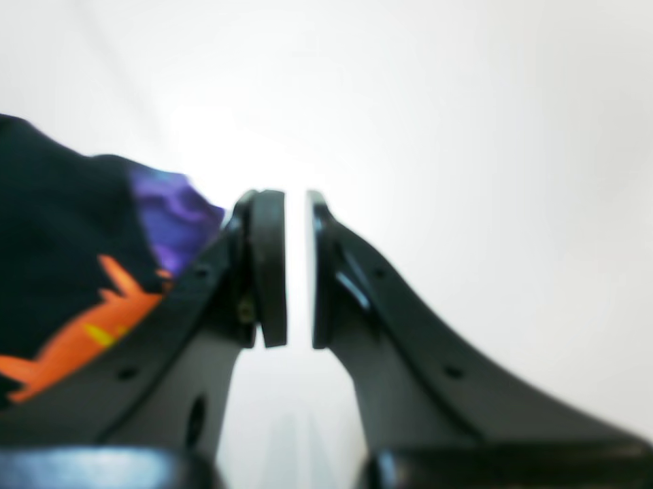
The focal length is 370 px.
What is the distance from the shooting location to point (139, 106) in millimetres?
263

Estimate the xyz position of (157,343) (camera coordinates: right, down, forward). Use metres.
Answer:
(-0.029, 0.017, 0.062)

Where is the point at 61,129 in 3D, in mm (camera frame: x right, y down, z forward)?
(-194, -85, 256)

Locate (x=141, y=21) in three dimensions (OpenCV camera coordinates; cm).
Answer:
(-16.4, -19.9, 31.7)

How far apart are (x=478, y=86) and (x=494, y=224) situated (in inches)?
4.25

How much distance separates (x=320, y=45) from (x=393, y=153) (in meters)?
0.120

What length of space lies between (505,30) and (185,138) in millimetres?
245

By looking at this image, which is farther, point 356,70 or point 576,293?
point 356,70

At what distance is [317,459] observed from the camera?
0.510ft

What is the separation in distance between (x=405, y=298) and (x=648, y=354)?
16.1cm

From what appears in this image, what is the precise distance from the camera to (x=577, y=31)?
0.281 m

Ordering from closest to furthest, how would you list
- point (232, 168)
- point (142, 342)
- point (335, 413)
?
point (142, 342) < point (335, 413) < point (232, 168)

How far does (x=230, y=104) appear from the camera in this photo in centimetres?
25.9

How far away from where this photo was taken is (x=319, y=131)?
9.57 inches

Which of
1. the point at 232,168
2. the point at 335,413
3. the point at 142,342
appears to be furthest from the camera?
the point at 232,168

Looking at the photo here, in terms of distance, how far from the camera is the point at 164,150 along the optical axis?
0.242 metres

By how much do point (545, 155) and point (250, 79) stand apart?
0.200m

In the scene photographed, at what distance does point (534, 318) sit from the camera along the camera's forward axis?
0.595 feet

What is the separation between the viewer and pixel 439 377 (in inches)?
2.24

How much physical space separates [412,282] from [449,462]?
0.514 ft

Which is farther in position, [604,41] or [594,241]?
[604,41]

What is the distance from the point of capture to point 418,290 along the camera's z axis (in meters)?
0.189

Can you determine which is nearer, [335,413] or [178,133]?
[335,413]
